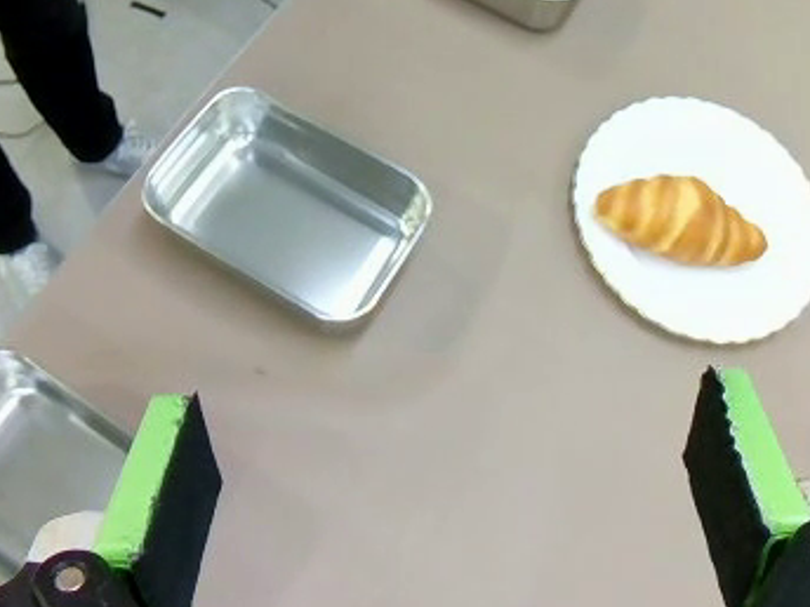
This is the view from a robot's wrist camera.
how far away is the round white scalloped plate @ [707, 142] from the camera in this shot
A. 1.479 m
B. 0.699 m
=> B. 0.699 m
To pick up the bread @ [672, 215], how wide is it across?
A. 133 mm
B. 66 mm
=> B. 66 mm
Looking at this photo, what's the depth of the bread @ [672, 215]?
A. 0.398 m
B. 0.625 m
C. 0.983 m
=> B. 0.625 m
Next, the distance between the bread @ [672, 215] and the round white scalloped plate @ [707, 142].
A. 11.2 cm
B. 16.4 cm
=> A. 11.2 cm
